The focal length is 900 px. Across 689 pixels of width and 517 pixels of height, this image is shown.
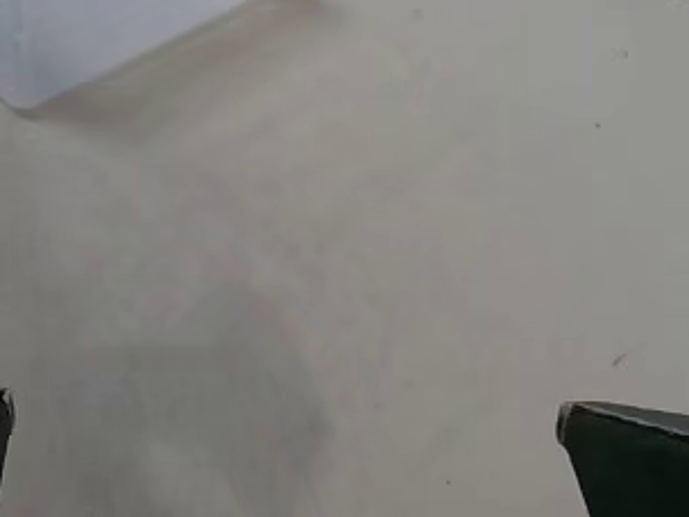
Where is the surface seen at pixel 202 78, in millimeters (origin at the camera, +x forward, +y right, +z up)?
(247, -39, 49)

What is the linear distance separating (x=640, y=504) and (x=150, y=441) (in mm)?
107

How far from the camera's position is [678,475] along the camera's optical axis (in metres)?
0.083

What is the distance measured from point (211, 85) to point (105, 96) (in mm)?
30

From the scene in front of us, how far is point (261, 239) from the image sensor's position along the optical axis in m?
0.215

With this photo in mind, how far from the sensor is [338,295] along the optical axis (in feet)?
0.690

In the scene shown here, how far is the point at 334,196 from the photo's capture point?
23.1cm

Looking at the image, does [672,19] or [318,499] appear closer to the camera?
[318,499]

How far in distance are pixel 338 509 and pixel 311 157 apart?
0.099 meters

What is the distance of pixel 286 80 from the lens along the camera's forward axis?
25.5 centimetres

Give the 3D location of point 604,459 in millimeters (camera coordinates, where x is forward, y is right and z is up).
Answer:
(97, 27, -21)

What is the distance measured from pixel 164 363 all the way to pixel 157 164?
0.194 feet

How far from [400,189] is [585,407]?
0.465ft

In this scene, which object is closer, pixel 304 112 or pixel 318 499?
pixel 318 499

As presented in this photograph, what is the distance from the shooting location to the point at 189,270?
0.667 ft

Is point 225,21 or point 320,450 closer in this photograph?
point 320,450

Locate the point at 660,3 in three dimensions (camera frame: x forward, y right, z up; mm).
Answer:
(332, 107, 87)

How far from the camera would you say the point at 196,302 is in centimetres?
19.8

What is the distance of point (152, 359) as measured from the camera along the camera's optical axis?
185 mm

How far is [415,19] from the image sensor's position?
0.952 ft

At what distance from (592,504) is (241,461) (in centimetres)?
9.0
